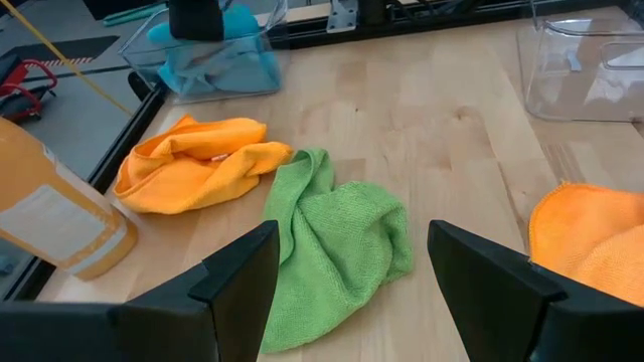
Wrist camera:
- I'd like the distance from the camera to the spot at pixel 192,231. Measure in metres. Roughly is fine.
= 0.36
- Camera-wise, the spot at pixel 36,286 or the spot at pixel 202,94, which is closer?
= spot at pixel 36,286
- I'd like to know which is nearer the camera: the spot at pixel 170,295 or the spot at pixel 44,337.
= spot at pixel 44,337
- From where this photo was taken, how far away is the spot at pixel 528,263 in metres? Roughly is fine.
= 0.07
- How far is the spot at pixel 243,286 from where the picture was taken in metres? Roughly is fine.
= 0.07
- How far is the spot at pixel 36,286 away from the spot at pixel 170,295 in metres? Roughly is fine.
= 0.41
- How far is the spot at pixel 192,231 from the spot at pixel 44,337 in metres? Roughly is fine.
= 0.35
